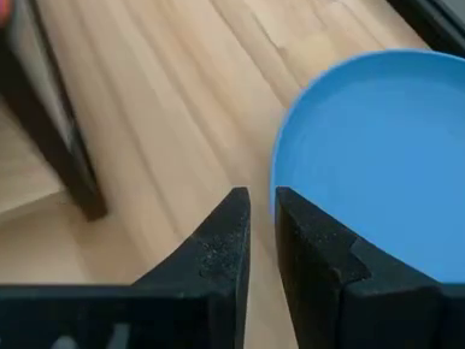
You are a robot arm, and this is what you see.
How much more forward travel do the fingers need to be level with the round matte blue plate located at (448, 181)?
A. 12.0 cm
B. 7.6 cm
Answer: A. 12.0 cm
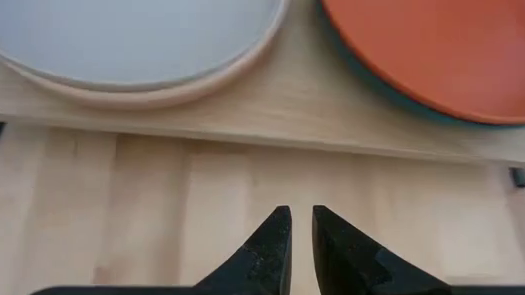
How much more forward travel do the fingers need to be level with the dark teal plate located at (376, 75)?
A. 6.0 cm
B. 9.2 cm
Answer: B. 9.2 cm
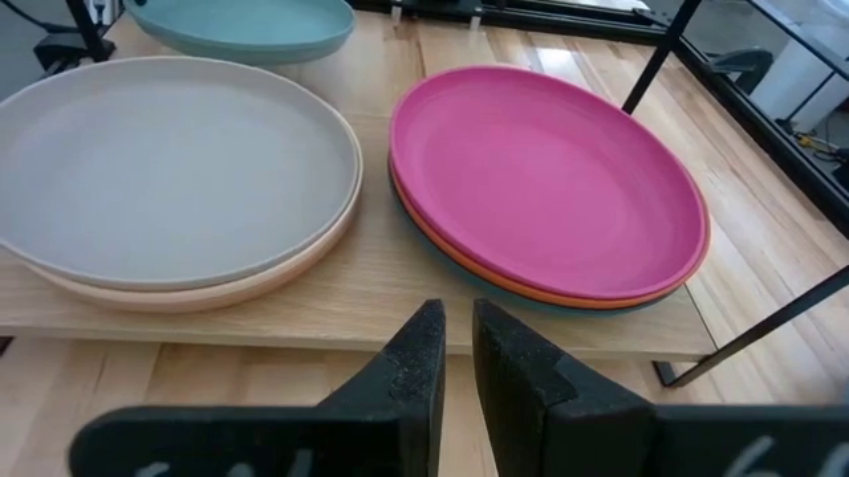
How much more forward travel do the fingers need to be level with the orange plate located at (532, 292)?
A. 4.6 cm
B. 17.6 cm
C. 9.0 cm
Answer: C. 9.0 cm
